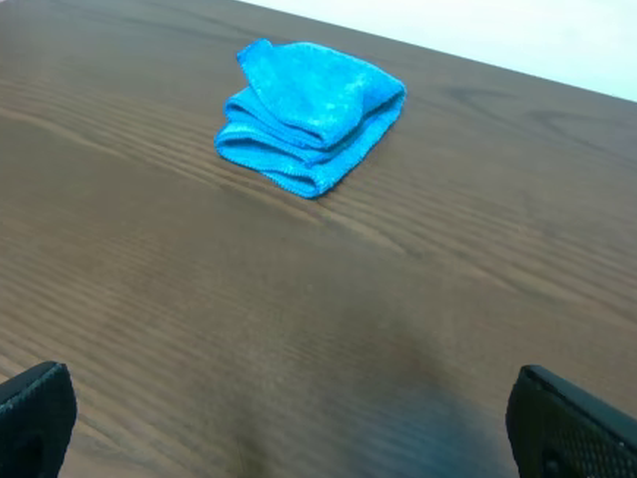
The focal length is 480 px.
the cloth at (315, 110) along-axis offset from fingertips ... 30.1 cm
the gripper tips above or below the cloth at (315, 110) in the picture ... Below
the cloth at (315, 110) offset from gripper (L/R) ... Right: 2.2 cm
